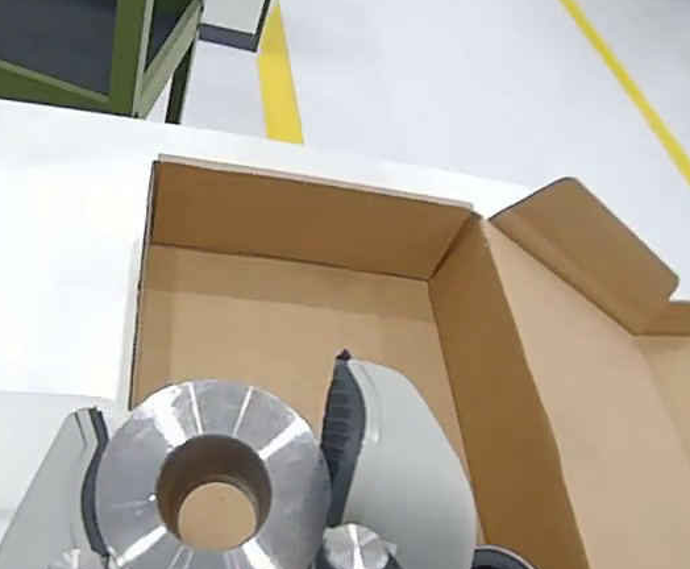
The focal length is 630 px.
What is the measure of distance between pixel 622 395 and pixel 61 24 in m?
0.890

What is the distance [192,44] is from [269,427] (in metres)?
1.076

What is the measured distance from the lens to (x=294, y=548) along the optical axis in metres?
0.106

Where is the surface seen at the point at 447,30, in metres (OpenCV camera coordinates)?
(0.328, -0.860, 2.435)

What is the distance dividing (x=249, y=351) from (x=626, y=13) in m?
3.350

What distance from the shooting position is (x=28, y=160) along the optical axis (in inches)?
17.67

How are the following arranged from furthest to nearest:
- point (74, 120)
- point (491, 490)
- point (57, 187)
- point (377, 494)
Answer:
point (74, 120) → point (57, 187) → point (491, 490) → point (377, 494)

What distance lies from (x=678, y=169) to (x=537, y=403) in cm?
221.4

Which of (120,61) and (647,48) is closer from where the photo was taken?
(120,61)

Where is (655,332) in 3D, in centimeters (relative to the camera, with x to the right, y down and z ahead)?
(24.8, 4.1, 55.2)

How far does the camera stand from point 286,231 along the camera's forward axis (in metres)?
0.435

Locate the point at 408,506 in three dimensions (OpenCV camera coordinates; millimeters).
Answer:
(10, 36, 102)

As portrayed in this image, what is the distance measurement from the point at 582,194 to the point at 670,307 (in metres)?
0.154

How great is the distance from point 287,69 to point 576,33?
1.431m

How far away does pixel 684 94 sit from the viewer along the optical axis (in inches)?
109.68

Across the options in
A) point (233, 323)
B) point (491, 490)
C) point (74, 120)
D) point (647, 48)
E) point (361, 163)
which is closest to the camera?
point (491, 490)

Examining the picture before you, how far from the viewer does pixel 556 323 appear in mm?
430

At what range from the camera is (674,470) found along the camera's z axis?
45.1 cm

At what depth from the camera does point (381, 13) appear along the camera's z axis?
7.763 ft

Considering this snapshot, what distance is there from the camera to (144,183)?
46.8cm

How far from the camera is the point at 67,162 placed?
1.505 ft

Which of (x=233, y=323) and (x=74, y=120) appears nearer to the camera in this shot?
(x=233, y=323)
